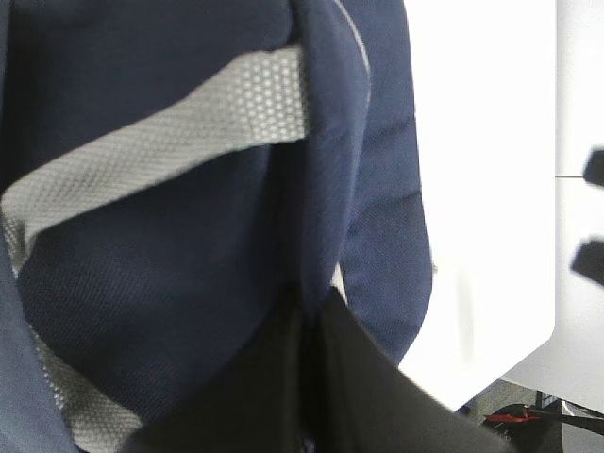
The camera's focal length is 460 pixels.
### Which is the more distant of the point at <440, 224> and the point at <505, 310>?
the point at <505, 310>

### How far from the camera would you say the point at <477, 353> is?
24.7 inches

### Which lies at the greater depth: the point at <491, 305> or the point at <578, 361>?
the point at <578, 361>

